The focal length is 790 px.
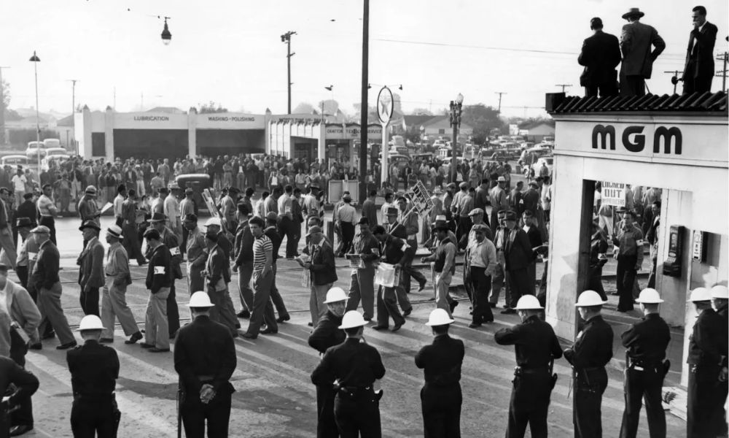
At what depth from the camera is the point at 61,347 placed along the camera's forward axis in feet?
36.3

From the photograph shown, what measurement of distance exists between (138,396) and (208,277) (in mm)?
2523

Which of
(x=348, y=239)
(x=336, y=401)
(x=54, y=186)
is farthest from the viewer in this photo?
(x=54, y=186)

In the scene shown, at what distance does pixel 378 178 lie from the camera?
3806cm

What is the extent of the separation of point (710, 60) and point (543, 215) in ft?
33.6

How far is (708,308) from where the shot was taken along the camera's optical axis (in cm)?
804

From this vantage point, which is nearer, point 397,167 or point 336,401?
point 336,401

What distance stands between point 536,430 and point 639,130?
4378 millimetres

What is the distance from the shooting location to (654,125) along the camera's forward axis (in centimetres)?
978

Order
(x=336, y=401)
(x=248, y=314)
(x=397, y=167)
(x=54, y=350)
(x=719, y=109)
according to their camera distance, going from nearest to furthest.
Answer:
(x=336, y=401) < (x=719, y=109) < (x=54, y=350) < (x=248, y=314) < (x=397, y=167)

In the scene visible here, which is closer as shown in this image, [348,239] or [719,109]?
[719,109]

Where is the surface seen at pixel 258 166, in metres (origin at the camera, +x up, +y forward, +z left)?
(2.43, 36.31, 4.88)

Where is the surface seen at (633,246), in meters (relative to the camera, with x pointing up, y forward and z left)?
(-0.47, 13.52, -4.61)

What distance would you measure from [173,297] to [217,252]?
3.16 ft

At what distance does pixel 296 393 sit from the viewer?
31.2 ft

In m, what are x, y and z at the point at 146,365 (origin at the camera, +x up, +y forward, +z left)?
(-1.95, 10.51, 2.91)

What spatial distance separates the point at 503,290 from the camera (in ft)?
51.8

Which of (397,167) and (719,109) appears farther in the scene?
(397,167)

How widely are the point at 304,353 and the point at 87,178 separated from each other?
71.6 ft

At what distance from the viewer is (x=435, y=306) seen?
13.7m

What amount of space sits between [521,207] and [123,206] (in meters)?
10.0

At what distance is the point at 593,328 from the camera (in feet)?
25.0

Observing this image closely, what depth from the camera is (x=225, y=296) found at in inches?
456
